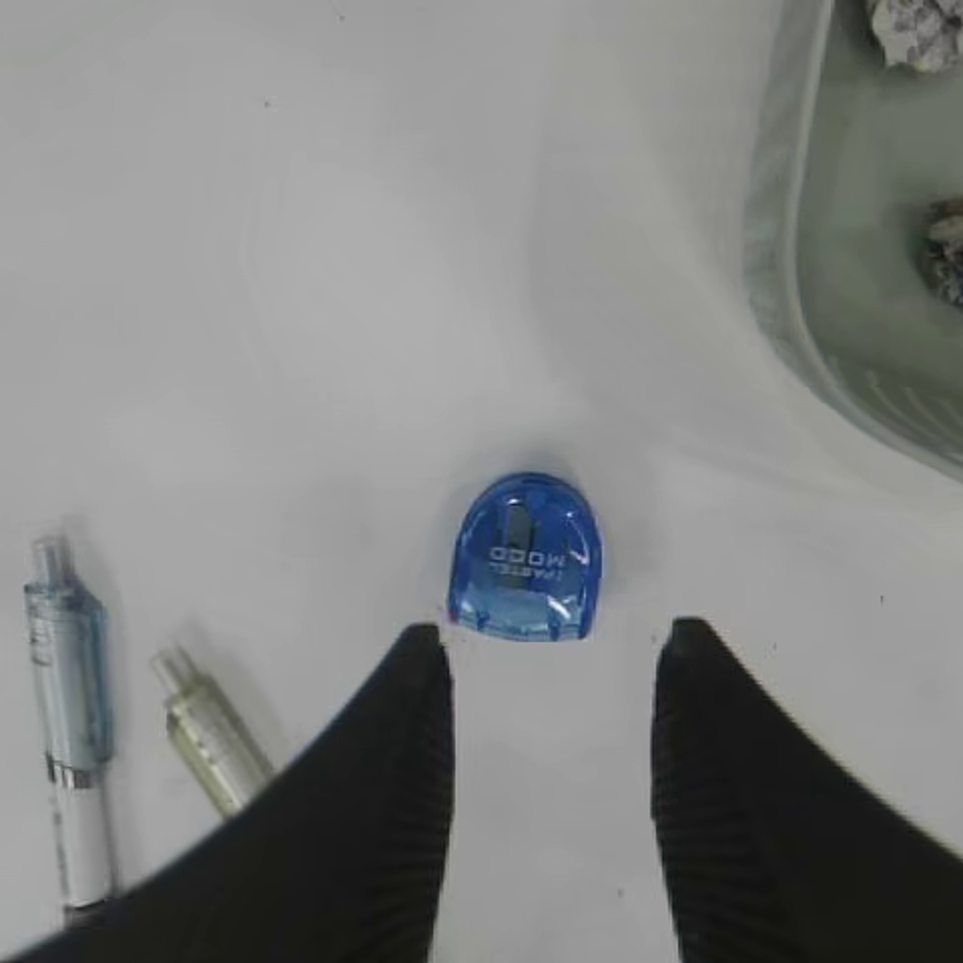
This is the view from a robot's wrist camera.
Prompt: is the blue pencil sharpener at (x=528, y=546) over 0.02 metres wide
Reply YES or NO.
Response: YES

